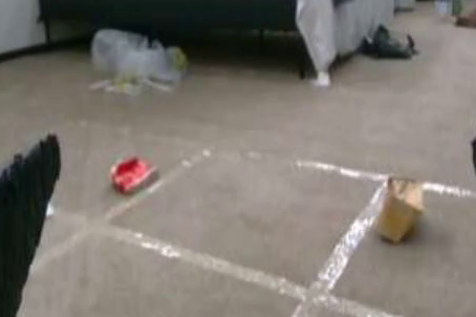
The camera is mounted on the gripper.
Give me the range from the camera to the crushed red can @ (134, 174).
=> Around 152.0 centimeters.
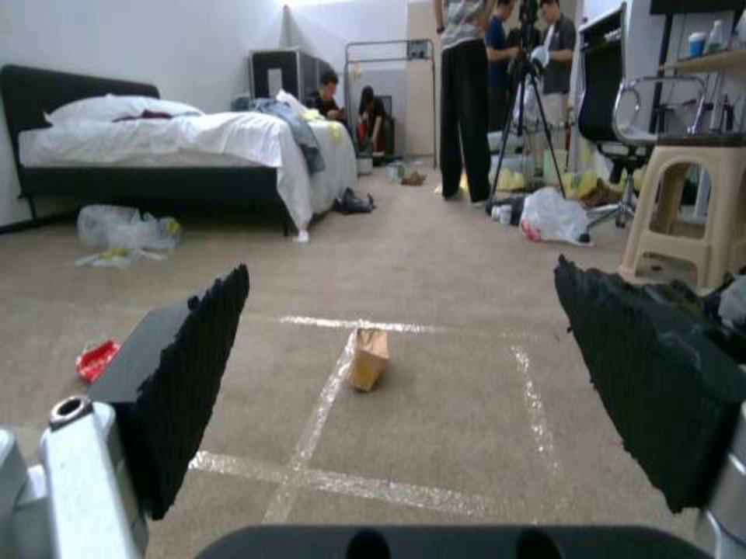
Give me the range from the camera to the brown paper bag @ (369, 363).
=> Around 97.9 centimeters.
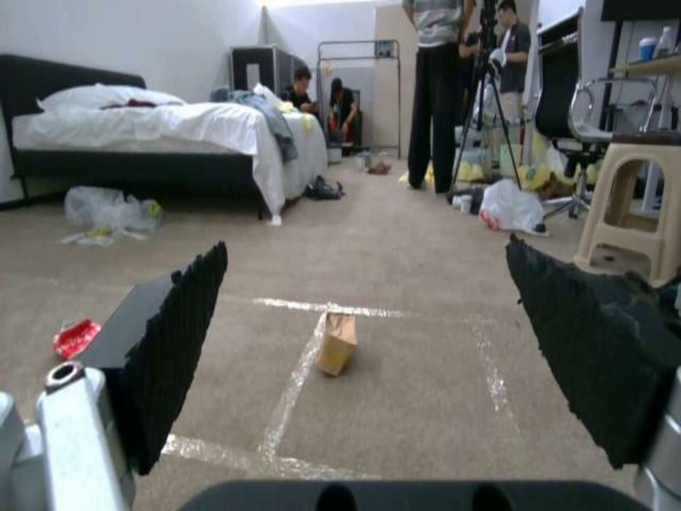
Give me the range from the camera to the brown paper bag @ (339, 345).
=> Around 91.9 centimeters.
